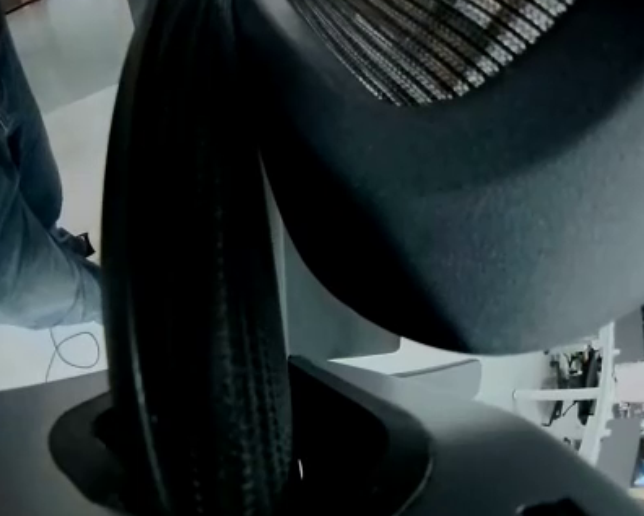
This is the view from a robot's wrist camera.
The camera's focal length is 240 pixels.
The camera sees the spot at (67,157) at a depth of 26 in.
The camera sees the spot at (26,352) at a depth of 20 in.
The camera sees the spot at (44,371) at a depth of 21 in.
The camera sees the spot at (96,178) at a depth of 28 in.
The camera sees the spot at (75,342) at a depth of 24 in.
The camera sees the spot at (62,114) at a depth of 25 in.
